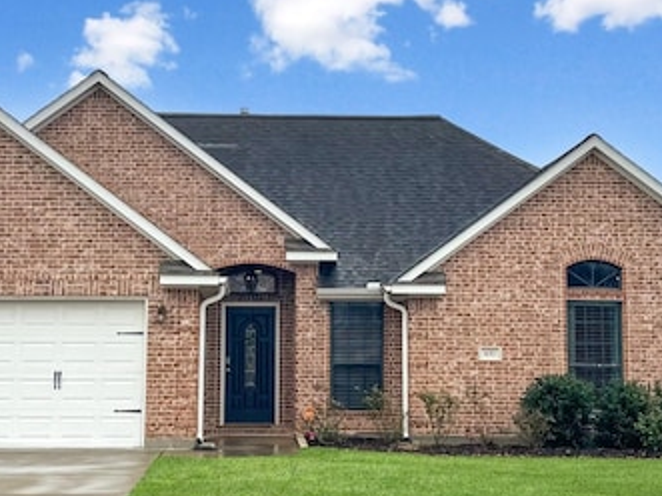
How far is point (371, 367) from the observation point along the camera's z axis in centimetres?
2188

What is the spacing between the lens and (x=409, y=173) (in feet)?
84.4

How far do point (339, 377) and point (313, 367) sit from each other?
0.52 meters

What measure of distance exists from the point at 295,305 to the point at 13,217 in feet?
17.5

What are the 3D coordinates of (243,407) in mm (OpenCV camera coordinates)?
(-1607, 2892, 23139)

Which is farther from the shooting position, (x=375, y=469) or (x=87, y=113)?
(x=87, y=113)

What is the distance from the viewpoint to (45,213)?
63.5ft

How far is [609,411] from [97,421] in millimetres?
8101

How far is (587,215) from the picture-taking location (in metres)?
21.6

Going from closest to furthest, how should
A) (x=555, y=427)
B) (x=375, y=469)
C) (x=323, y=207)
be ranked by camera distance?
(x=375, y=469), (x=555, y=427), (x=323, y=207)

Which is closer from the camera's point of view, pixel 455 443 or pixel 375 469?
pixel 375 469

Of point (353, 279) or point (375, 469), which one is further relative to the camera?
point (353, 279)

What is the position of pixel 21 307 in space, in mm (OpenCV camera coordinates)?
(-4784, 908, 19448)

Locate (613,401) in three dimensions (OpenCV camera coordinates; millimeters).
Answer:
(4532, 2451, 20452)

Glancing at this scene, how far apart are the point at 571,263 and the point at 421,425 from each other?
3759mm

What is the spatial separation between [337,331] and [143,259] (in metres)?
4.15

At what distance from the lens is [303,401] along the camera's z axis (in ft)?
70.6

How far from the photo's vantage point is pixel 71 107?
23226 mm

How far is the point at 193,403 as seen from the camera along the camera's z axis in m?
19.4

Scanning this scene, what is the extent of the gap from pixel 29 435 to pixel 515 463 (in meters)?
7.32

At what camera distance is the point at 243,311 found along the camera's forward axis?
23159 mm

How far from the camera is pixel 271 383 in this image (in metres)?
23.1

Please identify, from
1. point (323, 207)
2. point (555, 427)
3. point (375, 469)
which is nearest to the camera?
point (375, 469)
